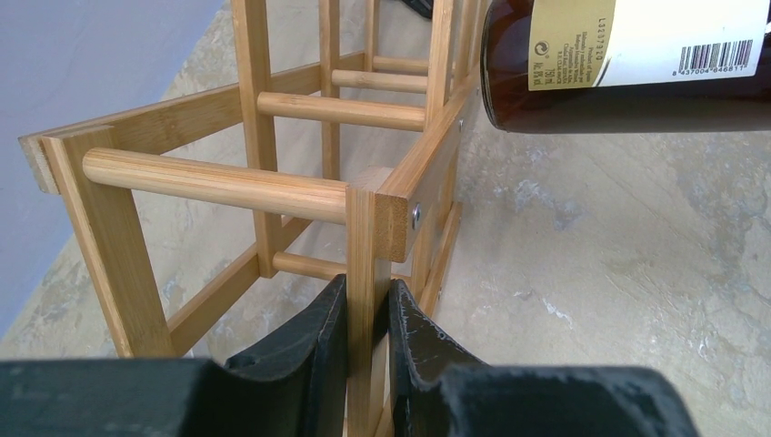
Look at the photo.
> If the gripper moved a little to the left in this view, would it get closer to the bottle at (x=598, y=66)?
No.
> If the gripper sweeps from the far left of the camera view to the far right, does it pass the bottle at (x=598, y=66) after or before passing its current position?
After.
